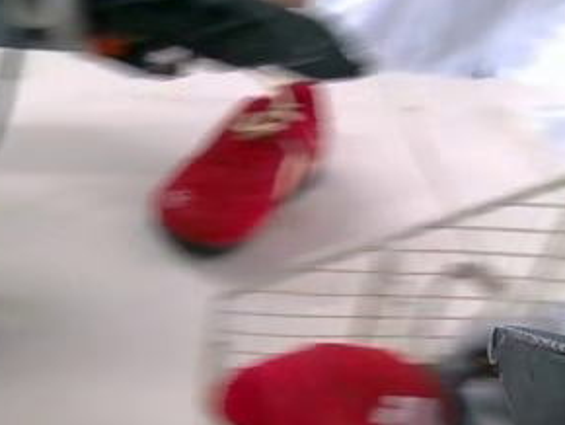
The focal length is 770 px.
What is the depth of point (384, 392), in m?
0.212
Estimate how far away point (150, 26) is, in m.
0.322
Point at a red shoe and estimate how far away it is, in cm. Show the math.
Pixel: (262, 158)
Endpoints: (219, 137), (284, 202)
Apparent size = √((284 - 219)² + (202 - 137)²) = 92 px
Physical size ≈ 6.0 cm
Distance from the camera = focal length × physical size / apparent size = 770 × 6.0 / 92 = 50.2 cm
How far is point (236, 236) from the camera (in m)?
0.484
